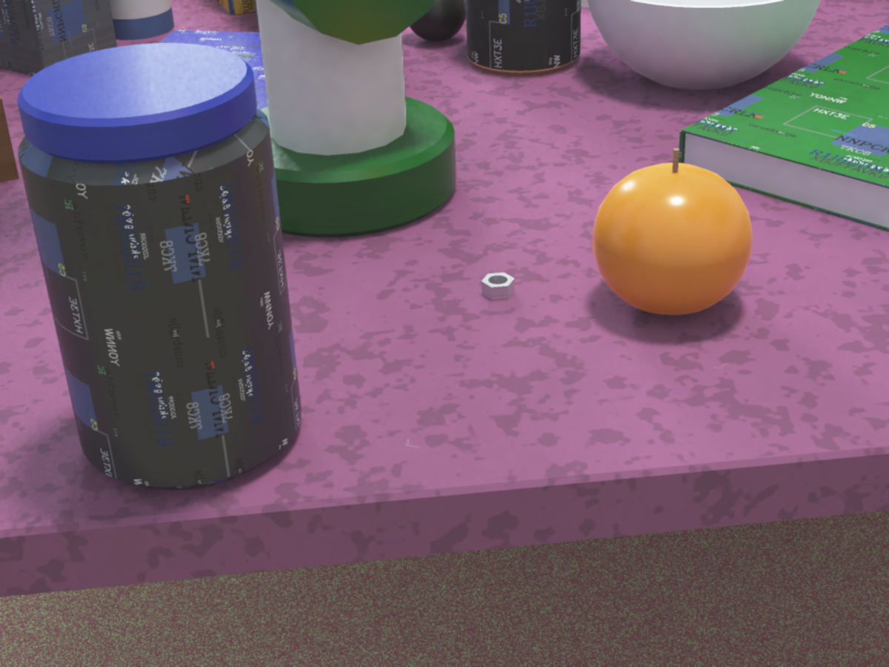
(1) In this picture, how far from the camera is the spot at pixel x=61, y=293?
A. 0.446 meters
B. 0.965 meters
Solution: A. 0.446 meters
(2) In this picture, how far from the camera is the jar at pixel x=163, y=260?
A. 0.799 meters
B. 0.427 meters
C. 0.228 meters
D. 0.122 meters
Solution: B. 0.427 meters
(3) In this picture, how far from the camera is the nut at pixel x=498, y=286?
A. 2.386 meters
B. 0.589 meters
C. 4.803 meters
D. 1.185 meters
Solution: B. 0.589 meters
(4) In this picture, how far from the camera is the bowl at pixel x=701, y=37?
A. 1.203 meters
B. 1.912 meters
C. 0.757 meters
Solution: C. 0.757 meters
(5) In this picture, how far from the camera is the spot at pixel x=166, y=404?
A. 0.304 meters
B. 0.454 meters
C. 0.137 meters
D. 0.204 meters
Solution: B. 0.454 meters
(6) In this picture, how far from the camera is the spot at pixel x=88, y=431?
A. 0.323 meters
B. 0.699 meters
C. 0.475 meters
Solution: C. 0.475 meters
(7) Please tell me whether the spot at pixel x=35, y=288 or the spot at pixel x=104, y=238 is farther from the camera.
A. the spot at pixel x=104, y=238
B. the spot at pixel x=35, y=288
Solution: B. the spot at pixel x=35, y=288
